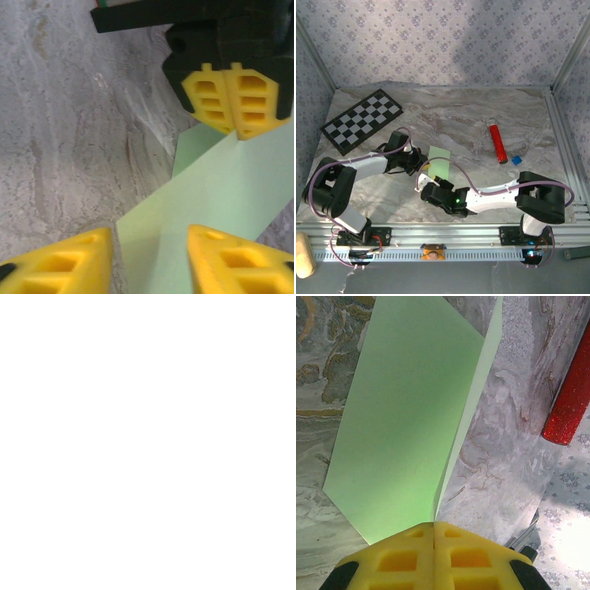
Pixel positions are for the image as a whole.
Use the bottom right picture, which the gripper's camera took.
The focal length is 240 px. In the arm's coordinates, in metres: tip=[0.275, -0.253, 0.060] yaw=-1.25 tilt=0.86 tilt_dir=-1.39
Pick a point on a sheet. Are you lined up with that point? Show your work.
Sheet: pixel (407, 413)
Where the gripper would land, going straight down: (360, 482)
Error right in the picture ~ 0.033 m
Error up in the picture ~ 0.026 m
Picture right, in the arm's axes = (cos(yaw), sin(yaw)) = (cos(-1.25), sin(-1.25)) = (0.315, -0.949)
Picture up, in the arm's axes = (-sin(yaw), cos(yaw)) = (0.949, 0.315)
Move = error right * picture right + error up * picture up = 0.033 * (0.315, -0.949) + 0.026 * (0.949, 0.315) = (0.035, -0.023) m
New position = tip + move = (0.275, -0.253) + (0.035, -0.023) = (0.310, -0.276) m
Distance to move = sqrt(0.035**2 + (-0.023)**2) = 0.042 m
Lined up (within 0.02 m)? 0.042 >= 0.02, so no
